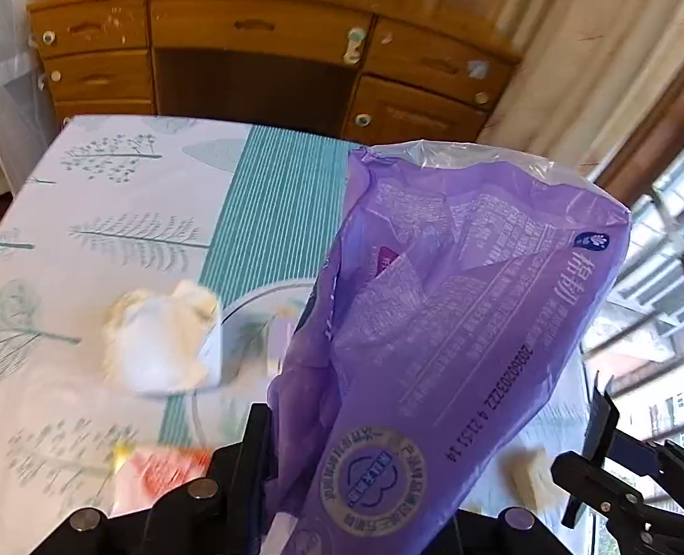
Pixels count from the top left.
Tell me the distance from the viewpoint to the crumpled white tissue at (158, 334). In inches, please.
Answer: approximately 8.9 inches
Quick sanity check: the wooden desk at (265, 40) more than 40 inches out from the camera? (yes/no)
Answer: no
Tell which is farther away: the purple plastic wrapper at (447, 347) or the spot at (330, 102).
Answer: the spot at (330, 102)
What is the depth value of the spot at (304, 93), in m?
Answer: approximately 0.851 metres
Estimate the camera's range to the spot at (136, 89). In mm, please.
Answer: approximately 797 millimetres
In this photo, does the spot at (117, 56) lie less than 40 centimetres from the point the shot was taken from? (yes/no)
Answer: no
